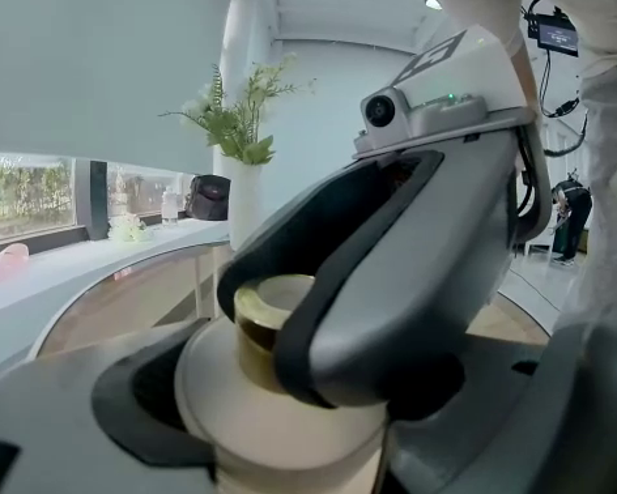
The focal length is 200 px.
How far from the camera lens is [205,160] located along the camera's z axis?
113.8cm

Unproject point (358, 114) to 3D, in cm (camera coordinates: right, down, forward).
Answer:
(67.3, -162.6, 211.6)

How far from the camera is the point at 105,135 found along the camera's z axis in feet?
1.291

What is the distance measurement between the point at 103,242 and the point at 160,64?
0.837m

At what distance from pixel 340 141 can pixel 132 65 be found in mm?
2191

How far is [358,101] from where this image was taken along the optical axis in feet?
6.781

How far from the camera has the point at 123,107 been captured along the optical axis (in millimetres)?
428

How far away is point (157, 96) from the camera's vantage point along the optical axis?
57.6 centimetres

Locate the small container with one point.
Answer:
(254,413)

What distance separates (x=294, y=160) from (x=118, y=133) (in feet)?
6.380

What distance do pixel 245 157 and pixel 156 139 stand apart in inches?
28.92

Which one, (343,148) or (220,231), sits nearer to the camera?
(220,231)

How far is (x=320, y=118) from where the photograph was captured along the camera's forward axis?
2.091 metres

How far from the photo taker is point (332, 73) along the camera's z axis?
1936 mm

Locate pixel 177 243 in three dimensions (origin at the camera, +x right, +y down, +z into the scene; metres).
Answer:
(-0.490, -0.001, 0.643)

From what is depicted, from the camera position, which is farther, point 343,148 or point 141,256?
point 343,148

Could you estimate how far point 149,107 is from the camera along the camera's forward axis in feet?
1.830
